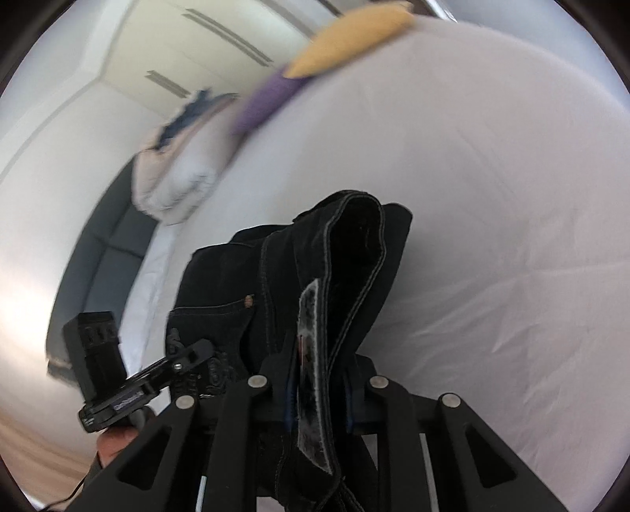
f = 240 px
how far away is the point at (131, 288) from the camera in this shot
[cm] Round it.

Roughly 125cm.

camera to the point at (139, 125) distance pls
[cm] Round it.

It's about 166cm away.

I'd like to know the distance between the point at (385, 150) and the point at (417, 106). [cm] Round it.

8cm or so.

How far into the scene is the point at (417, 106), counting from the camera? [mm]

Somewhere near 212mm.

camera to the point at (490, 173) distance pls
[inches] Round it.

I'd say 5in.

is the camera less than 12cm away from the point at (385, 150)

Nope

